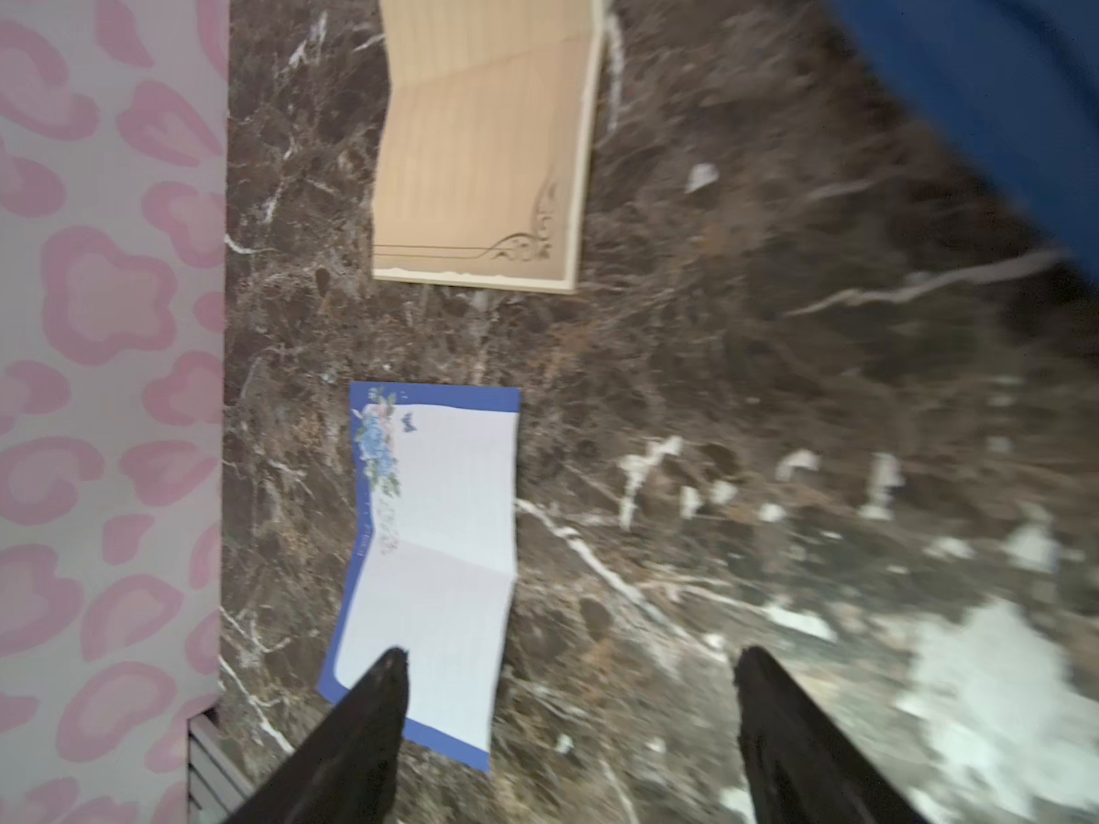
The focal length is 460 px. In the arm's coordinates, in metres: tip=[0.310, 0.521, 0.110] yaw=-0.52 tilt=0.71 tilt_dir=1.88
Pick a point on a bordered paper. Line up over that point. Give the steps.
Bordered paper: at (446, 540)
Spot straight below the gripper: (708, 555)
Gap right in the picture ~ -0.137 m
Gap up in the picture ~ -0.015 m (as if seen from straight overhead; perspective puts the point's pixel above the landing spot)
Picture right, in the arm's axes = (cos(yaw), sin(yaw)) = (cos(-0.52), sin(-0.52)) = (0.868, -0.497)
Picture up, in the arm's axes = (-sin(yaw), cos(yaw)) = (0.497, 0.868)
Move = gap right * picture right + gap up * picture up = -0.137 * (0.868, -0.497) + (-0.015) * (0.497, 0.868) = (-0.126, 0.055) m
New position = tip + move = (0.310, 0.521) + (-0.126, 0.055) = (0.184, 0.576) m
Distance to move = sqrt((-0.126)**2 + 0.055**2) = 0.137 m
Already lined up (within 0.02 m)? 0.137 >= 0.02, so no
